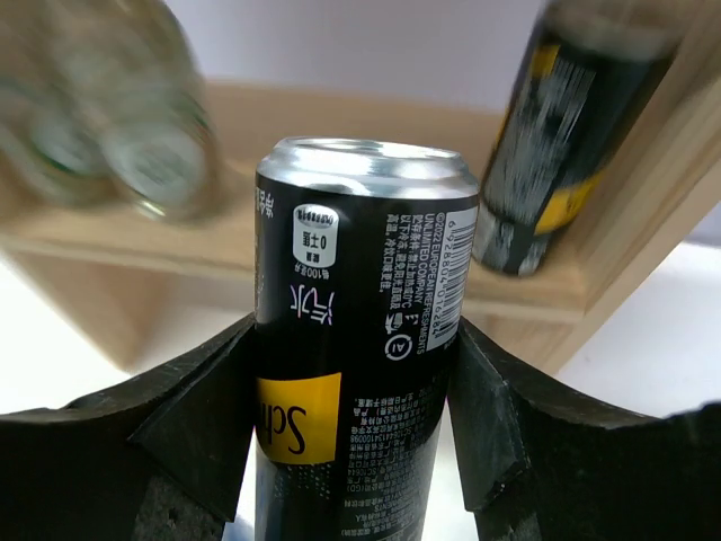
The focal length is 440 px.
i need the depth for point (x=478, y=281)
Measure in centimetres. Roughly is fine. It's 29 centimetres away.
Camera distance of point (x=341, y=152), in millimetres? Depth: 97 millimetres.
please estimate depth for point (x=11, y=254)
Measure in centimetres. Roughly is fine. I'd say 30 centimetres.
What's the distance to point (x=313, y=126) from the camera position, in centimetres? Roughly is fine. I'd estimate 39 centimetres.
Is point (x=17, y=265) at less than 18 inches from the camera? yes
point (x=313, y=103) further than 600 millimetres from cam no
